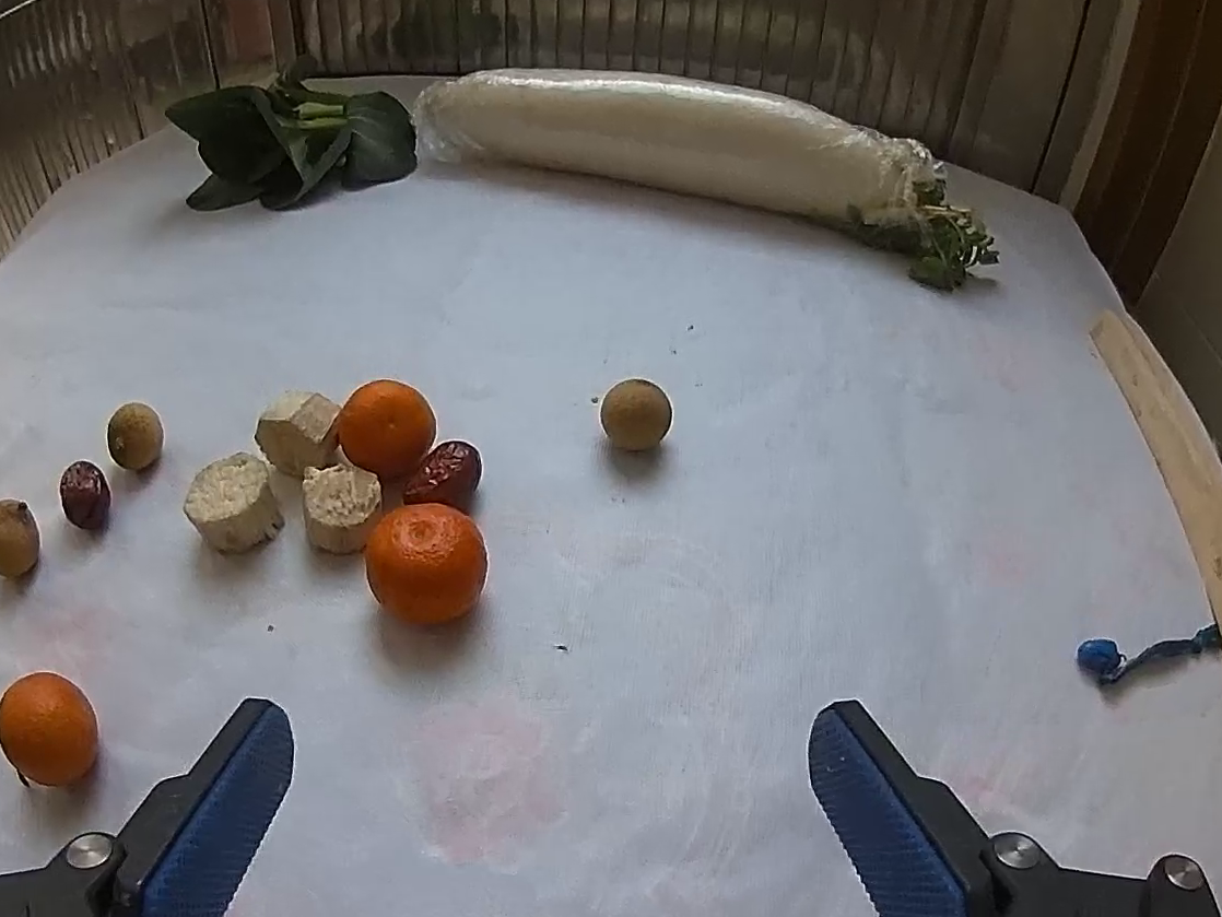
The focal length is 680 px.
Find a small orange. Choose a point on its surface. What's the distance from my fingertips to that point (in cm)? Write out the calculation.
Where the fingertips would meet: pixel (544, 708), depth ≈ 12.9 cm
Small orange: pixel (422, 554), depth ≈ 17.3 cm
Ahead = object depth - fingertip depth = 17.3 - 12.9 = 4.4 cm
Right of the fingertips ≈ -3.1 cm
Down from the fingertips ≈ -2.8 cm
Straight-line distance = √(ahead² + right² + down²) = √(4.4² + (-3.1)² + (-2.8)²) = 6.1 cm
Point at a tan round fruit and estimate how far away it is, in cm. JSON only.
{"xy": [9, 543], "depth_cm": 18.4}
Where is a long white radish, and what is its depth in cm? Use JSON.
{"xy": [677, 134], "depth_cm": 31.6}
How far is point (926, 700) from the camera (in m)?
0.170
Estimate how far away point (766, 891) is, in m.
0.141
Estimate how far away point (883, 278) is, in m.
0.305
